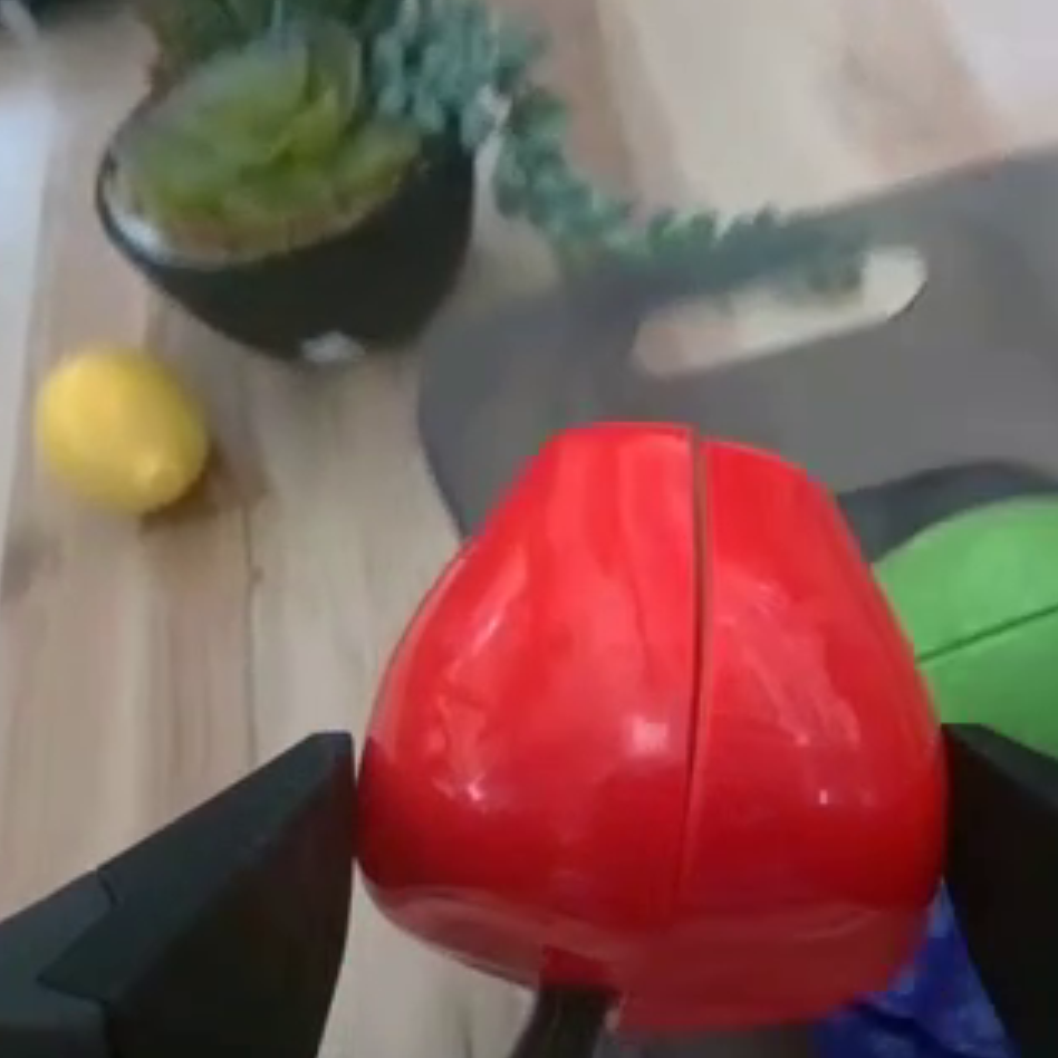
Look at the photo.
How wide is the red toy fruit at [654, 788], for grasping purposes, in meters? 0.050 meters, roughly.
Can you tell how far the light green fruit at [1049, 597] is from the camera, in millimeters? About 182 millimeters.
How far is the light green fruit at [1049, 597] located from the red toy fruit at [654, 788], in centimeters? approx 12.4 centimeters
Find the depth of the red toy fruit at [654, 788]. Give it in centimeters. Roughly 8.6 centimeters.
